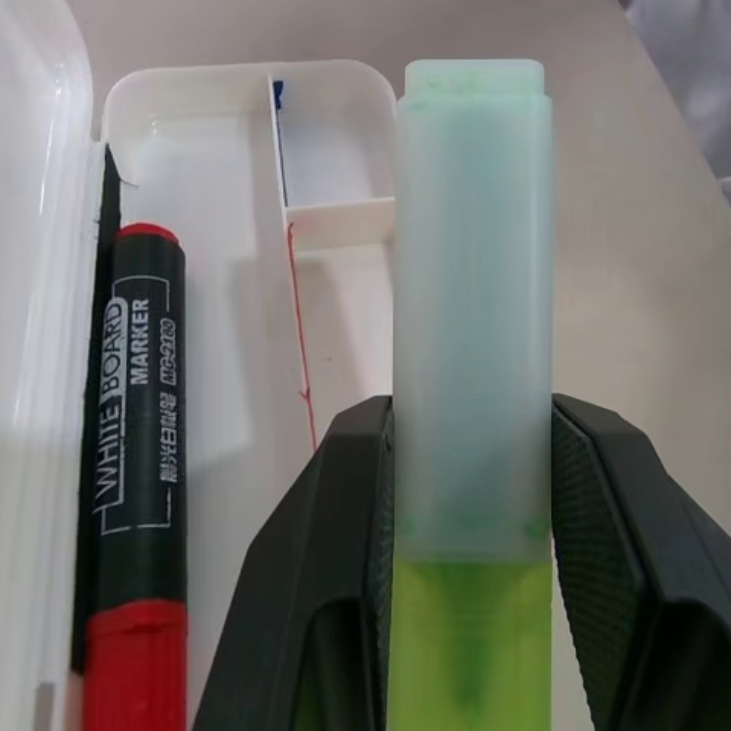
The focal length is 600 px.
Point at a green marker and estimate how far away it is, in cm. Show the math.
Position in the image: (471, 379)
Opposite edges: (393, 394), (550, 397)
Size in the image = √((550 − 393)² + (397 − 394)²) = 157 px
True size ≈ 2.4 cm
Distance from the camera = focal length × true size / size in the image = 600 × 2.4 / 157 = 9.2 cm
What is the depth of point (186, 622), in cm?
11.8
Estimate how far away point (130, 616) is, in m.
0.109
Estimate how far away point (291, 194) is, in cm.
17.6
